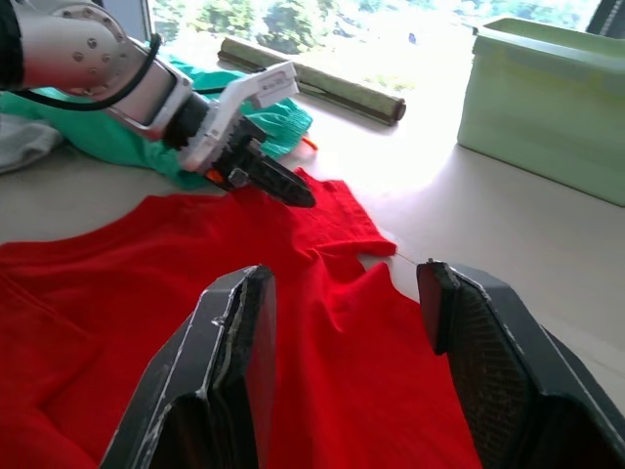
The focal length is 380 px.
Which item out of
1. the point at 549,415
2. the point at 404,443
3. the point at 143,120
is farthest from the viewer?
the point at 143,120

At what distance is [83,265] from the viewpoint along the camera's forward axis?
27.0 cm

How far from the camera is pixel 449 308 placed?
0.08 metres

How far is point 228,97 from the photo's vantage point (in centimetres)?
29.8

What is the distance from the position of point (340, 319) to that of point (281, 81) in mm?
208

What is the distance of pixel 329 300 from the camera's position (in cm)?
26.1

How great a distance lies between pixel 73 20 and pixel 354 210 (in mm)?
245

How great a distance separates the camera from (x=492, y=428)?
2.67 inches

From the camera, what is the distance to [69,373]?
21.1 cm

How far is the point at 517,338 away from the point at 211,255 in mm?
253

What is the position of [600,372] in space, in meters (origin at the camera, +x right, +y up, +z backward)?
(0.174, -0.084, -0.227)

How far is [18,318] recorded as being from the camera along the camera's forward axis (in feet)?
0.76

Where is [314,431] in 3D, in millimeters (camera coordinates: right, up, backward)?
(1, -98, -188)

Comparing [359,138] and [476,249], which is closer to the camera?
[476,249]

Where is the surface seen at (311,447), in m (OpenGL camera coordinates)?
(0.000, -0.104, -0.184)

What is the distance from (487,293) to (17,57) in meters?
0.28

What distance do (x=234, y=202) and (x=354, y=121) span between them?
23.4 centimetres

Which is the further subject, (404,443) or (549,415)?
(404,443)

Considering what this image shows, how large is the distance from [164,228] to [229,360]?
27.4 centimetres

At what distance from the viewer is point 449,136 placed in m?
0.49

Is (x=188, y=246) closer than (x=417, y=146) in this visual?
Yes

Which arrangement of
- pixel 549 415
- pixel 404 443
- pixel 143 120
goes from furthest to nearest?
pixel 143 120
pixel 404 443
pixel 549 415

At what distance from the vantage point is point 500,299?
0.230 ft
